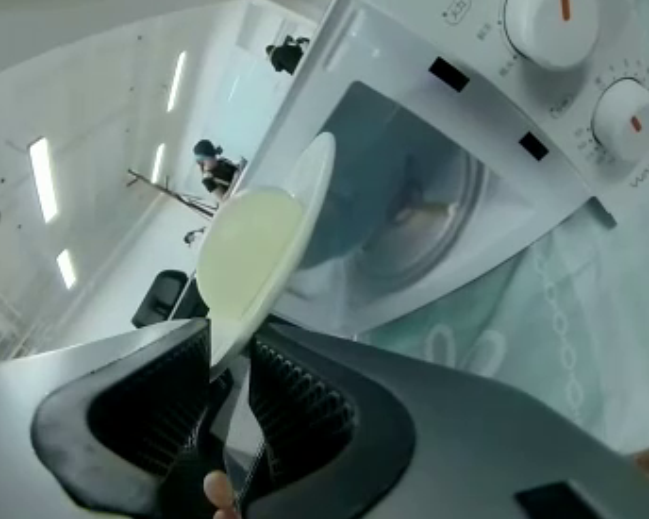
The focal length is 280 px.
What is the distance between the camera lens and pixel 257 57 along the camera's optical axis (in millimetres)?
3970

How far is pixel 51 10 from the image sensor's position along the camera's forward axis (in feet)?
1.849

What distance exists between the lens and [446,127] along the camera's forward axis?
0.172 m

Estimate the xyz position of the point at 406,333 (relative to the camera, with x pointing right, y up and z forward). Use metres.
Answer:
(0.101, -0.091, 0.369)

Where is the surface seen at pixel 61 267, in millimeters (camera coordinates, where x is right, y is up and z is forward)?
(-4009, -380, 3340)

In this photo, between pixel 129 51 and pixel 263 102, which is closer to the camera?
pixel 129 51

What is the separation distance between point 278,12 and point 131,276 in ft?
17.339

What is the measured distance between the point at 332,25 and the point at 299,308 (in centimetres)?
33.8

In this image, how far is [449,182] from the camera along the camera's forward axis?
0.320 m

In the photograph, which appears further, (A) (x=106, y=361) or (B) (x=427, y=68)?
(B) (x=427, y=68)

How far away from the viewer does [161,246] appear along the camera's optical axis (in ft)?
15.454

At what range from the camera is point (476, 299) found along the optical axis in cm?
29.8

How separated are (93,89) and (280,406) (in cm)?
423.1

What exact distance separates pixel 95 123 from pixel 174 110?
1.894 meters

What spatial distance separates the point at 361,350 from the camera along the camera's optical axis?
0.093 meters

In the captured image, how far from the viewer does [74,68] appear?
191.4 cm

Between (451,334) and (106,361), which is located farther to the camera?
(451,334)
